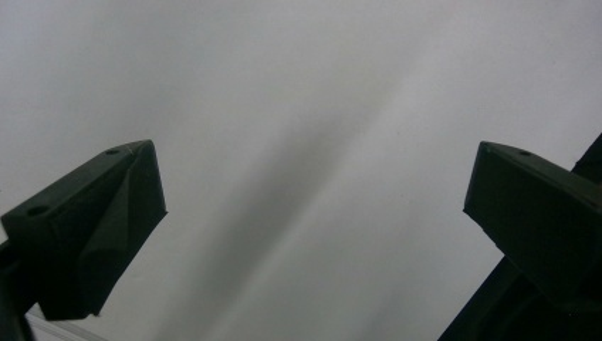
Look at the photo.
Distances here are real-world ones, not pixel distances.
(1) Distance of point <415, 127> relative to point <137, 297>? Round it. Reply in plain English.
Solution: Best guess: 17 cm.
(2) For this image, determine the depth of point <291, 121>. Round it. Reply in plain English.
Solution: It's roughly 15 cm from the lens.
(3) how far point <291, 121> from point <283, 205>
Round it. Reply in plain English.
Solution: Somewhere around 4 cm.
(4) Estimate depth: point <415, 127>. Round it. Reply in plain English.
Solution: Somewhere near 16 cm.
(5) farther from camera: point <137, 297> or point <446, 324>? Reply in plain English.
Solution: Point <446, 324>, by depth.
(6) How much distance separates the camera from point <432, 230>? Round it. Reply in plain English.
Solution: It's about 17 cm away.
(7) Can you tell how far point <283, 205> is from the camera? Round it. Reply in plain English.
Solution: 16 cm or so.
